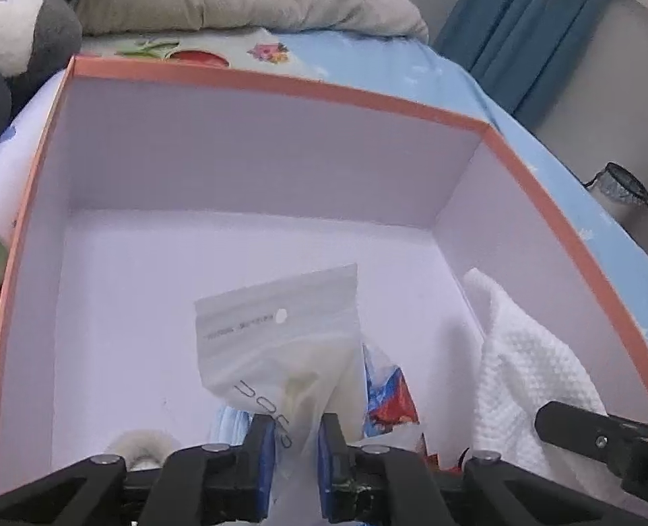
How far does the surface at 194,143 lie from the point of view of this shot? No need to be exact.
31 cm
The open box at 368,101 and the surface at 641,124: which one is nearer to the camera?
The open box at 368,101
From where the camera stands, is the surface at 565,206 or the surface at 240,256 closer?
The surface at 240,256
